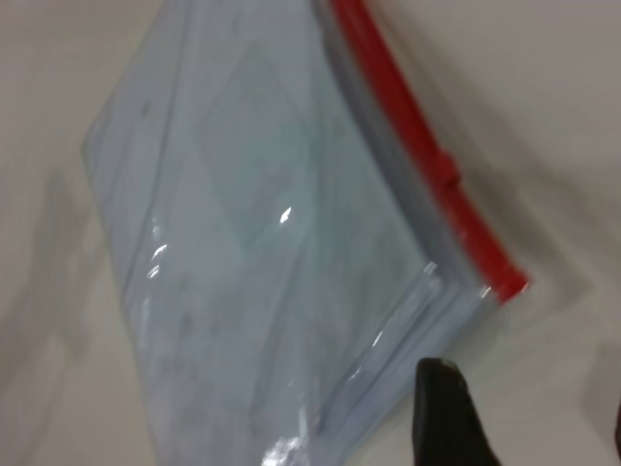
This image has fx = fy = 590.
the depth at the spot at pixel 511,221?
7.8 inches.

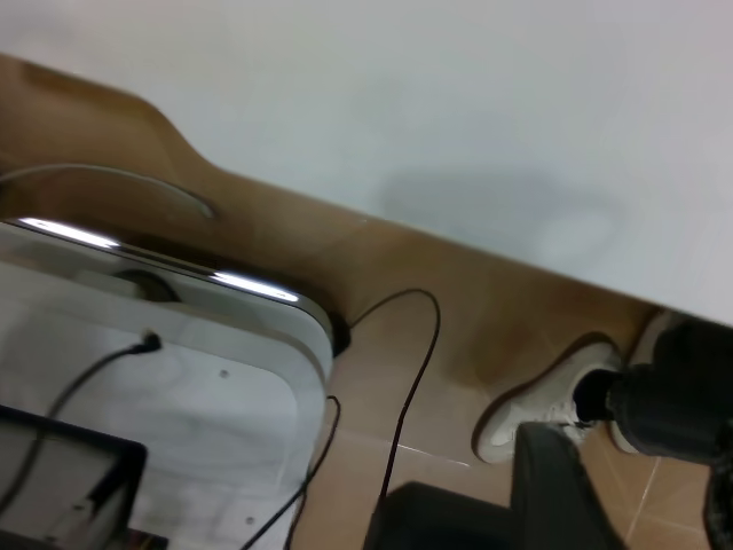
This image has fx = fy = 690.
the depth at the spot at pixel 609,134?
15.5 inches.

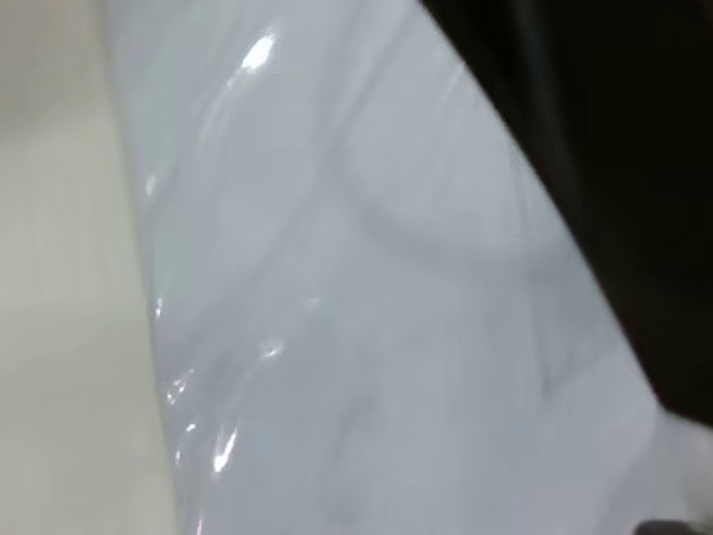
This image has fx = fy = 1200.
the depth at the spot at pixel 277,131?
12.8 inches.

